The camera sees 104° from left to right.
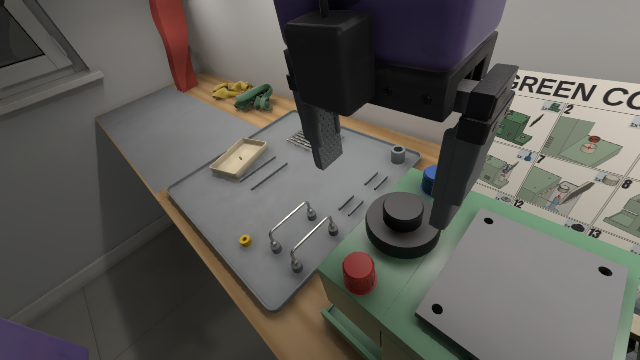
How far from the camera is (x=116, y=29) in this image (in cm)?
119.5

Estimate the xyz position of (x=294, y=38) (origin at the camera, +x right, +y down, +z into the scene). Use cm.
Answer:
(-1.0, -5.7, 10.2)

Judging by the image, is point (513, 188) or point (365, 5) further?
point (513, 188)

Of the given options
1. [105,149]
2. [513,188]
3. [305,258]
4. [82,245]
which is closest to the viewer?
[513,188]

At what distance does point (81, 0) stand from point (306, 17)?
1574 millimetres

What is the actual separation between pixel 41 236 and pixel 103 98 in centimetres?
77.4

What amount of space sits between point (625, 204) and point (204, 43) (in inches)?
60.58

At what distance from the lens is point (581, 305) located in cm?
17.5

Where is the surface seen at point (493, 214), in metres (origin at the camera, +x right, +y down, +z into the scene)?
(0.162, 0.032, 0.237)

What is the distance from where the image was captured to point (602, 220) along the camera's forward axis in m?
0.306

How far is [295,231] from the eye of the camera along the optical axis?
53.3cm

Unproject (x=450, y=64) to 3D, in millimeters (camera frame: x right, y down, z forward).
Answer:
(46, -41, 90)

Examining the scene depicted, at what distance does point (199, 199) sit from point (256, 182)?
0.500ft

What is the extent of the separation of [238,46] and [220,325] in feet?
4.174

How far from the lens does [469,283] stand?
0.647 ft

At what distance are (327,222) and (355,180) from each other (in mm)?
137

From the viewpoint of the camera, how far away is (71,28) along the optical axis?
1.094 m

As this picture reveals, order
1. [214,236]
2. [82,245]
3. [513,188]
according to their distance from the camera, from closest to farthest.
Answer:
1. [513,188]
2. [214,236]
3. [82,245]

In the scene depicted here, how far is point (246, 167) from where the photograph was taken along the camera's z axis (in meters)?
0.708

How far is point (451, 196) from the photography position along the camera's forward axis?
13.9cm

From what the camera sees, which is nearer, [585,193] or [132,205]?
[585,193]

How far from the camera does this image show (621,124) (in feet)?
0.937

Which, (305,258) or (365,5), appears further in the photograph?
(305,258)
